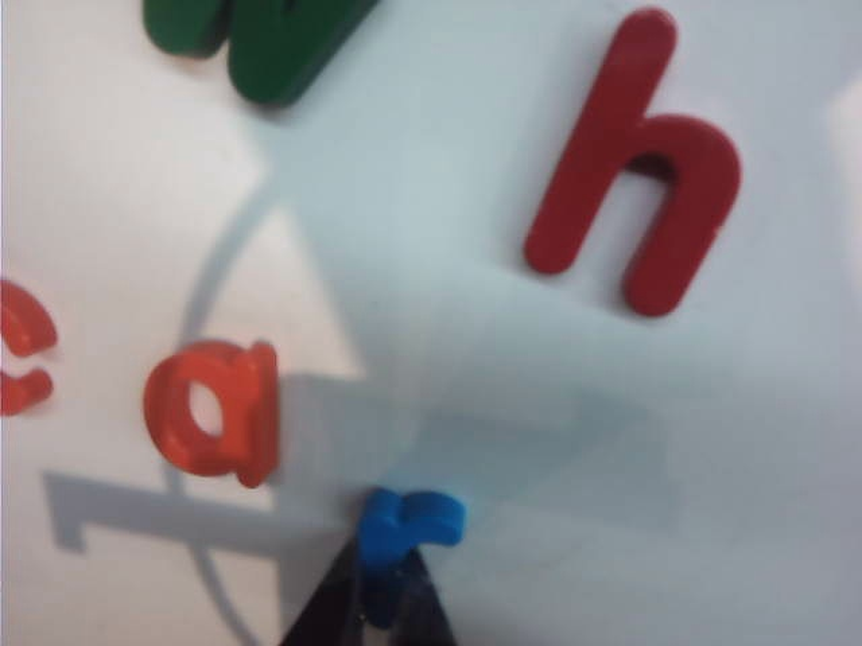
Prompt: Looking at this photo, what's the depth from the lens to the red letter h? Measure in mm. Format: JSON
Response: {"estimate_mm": 72}

